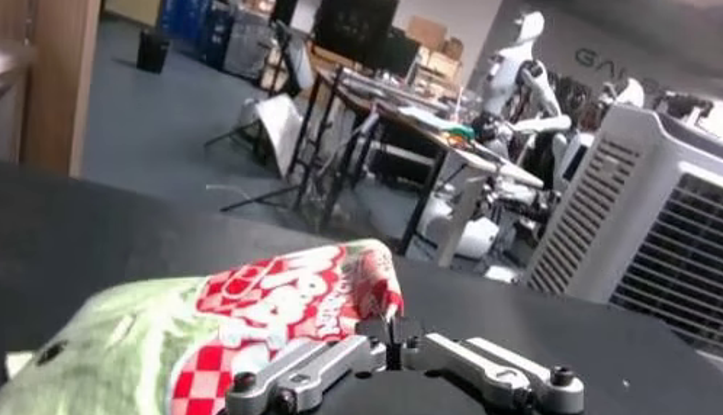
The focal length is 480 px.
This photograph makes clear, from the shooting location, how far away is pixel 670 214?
121.0 centimetres

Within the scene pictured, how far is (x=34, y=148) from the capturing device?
1.015m

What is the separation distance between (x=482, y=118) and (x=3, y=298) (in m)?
2.720

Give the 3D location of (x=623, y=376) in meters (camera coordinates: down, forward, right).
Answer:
(0.208, 0.577, 0.324)

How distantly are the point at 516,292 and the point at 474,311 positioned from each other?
13.3cm

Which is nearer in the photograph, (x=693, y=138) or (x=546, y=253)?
(x=693, y=138)

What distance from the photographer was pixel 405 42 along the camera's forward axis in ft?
12.949

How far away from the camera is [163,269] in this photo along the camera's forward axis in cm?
44.0

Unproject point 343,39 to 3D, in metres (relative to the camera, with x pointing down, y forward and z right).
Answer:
(-0.751, 2.147, -0.080)

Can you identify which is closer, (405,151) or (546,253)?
(546,253)

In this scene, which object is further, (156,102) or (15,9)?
(156,102)

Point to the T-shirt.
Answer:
[122, 364]

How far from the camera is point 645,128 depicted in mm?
1273

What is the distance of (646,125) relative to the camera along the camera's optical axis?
50.03 inches

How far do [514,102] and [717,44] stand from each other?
5.225m

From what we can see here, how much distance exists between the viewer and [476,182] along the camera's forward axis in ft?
5.863

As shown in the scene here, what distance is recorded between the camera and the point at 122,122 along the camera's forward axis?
312.2 centimetres

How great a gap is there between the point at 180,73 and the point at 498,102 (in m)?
3.604
